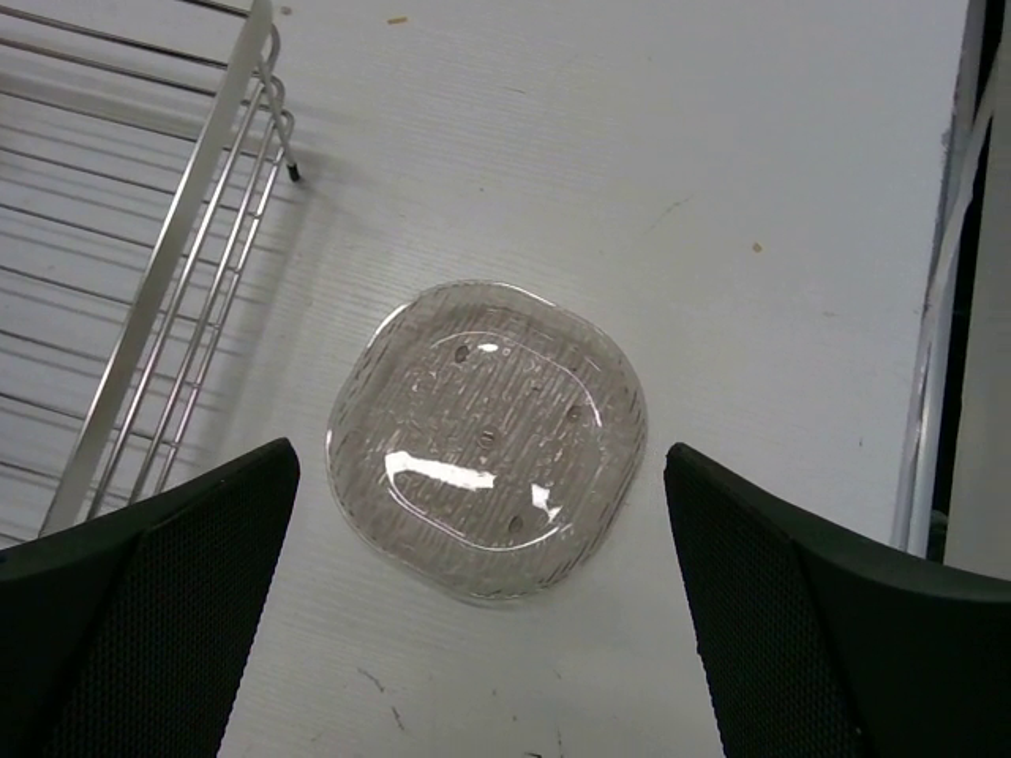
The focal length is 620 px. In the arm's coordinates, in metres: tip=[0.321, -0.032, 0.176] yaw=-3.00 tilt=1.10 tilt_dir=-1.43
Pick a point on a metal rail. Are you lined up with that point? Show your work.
Metal rail: at (934, 363)
Where the gripper would land if lowered vertically: (492, 491)
Error right in the picture ≈ 0.236 m
Error up in the picture ≈ 0.068 m
Picture right, in the arm's axes = (cos(yaw), sin(yaw)) = (cos(-3.00), sin(-3.00)) = (-0.990, -0.141)
Picture up, in the arm's axes = (-sin(yaw), cos(yaw)) = (0.141, -0.990)
Move = error right * picture right + error up * picture up = 0.236 * (-0.990, -0.141) + 0.068 * (0.141, -0.990) = (-0.224, -0.101) m
Goal = tip + move = (0.321, -0.032) + (-0.224, -0.101) = (0.097, -0.133) m
Length of the move = sqrt((-0.224)^2 + (-0.101)^2) = 0.246 m
Lined up (within 0.02 m)? 0.246 >= 0.02, so no
